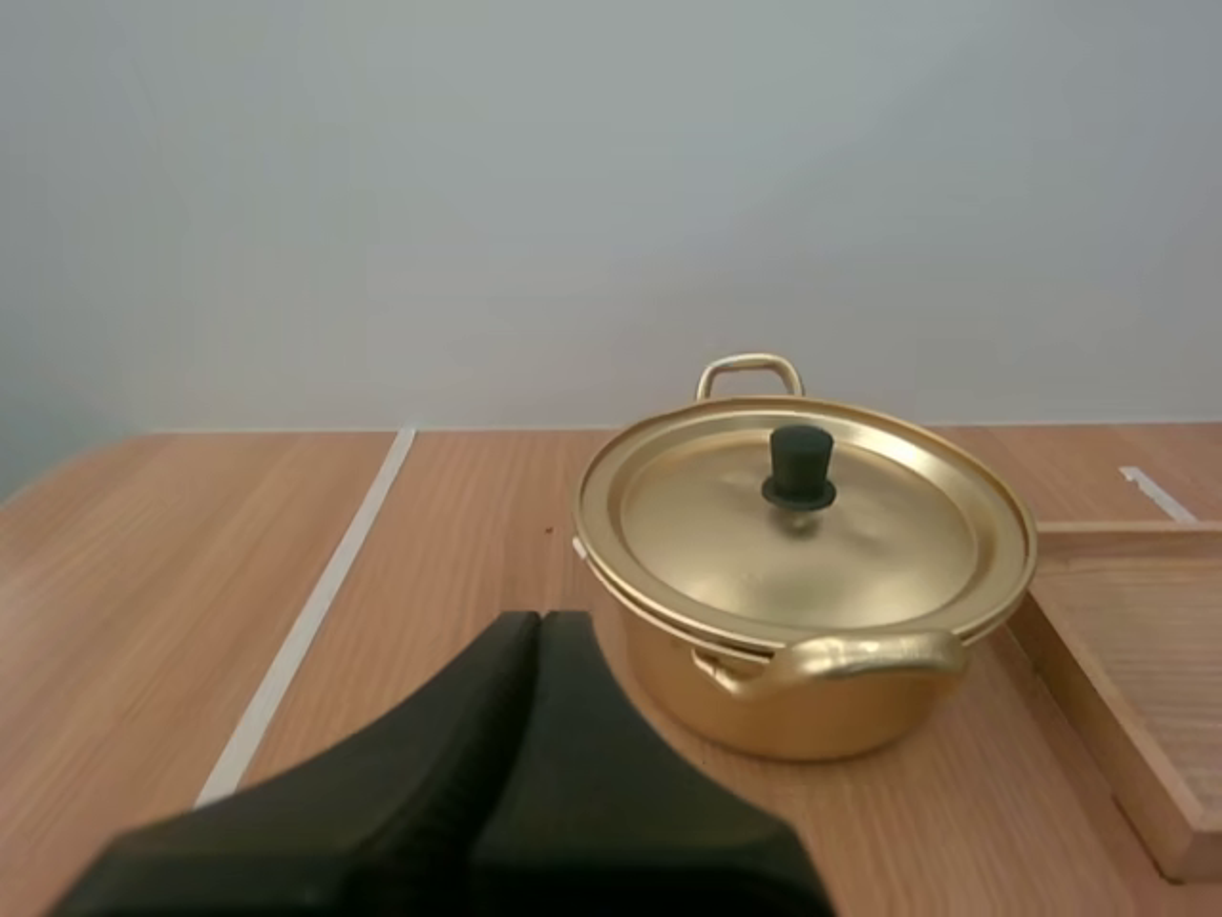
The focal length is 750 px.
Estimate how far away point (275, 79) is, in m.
0.396
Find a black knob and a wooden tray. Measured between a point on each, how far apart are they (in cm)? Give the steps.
Black knob: at (799, 486), depth ≈ 27.4 cm
Wooden tray: at (1117, 629), depth ≈ 31.2 cm
Difference in the image plane ≈ 15.8 cm
Depth difference = 31.2 - 27.4 = 3.8 cm
Total distance = √(difference in the image plane² + depth difference²) = √(15.8² + 3.8²) = 16.3 cm
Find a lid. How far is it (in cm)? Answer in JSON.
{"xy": [760, 520], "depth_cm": 27.2}
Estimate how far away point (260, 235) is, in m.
0.439
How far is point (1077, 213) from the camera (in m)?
0.426
